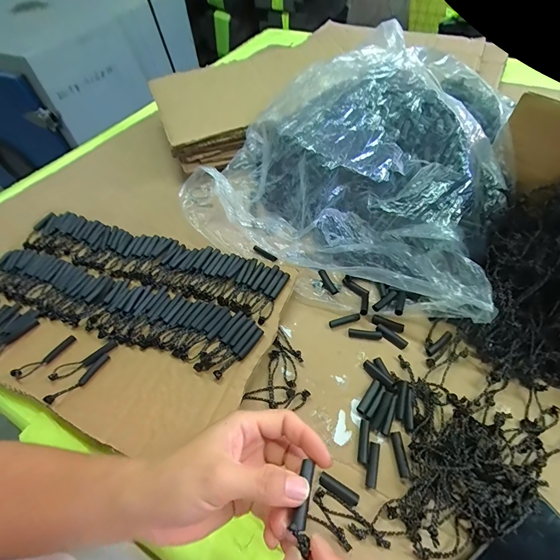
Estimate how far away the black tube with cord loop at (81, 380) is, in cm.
33.2
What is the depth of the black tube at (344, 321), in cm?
36.8
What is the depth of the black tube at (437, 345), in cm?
34.5
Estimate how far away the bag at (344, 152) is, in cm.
41.5
